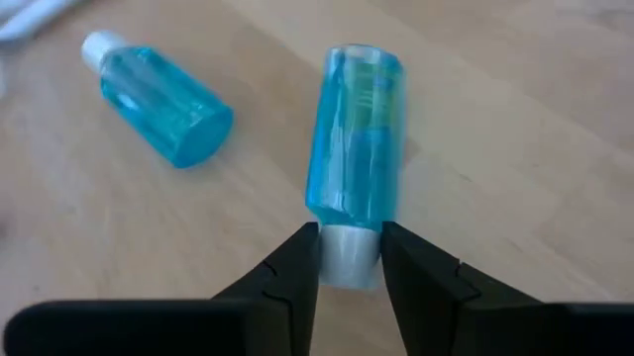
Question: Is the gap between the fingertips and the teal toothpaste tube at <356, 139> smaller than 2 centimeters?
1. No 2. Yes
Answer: 1.

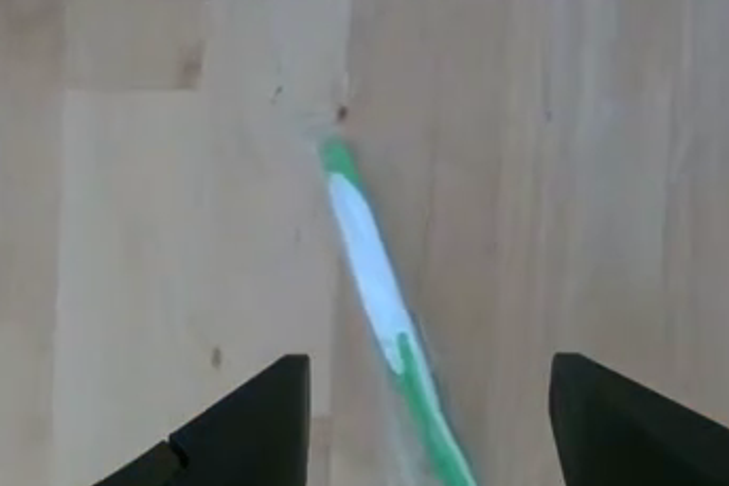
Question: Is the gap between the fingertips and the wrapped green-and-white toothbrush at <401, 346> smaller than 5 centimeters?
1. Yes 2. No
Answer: 2.

